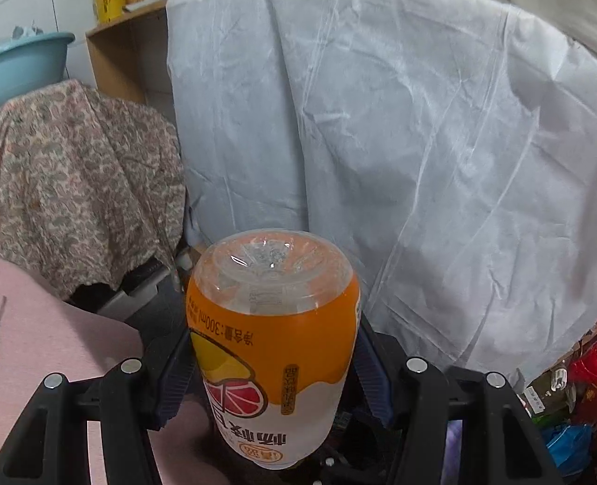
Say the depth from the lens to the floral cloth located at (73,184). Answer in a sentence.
Its depth is about 0.477 m.
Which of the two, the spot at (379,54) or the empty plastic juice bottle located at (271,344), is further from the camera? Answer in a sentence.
The spot at (379,54) is the farther one.
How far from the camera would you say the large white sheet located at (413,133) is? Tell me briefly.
0.235 m.
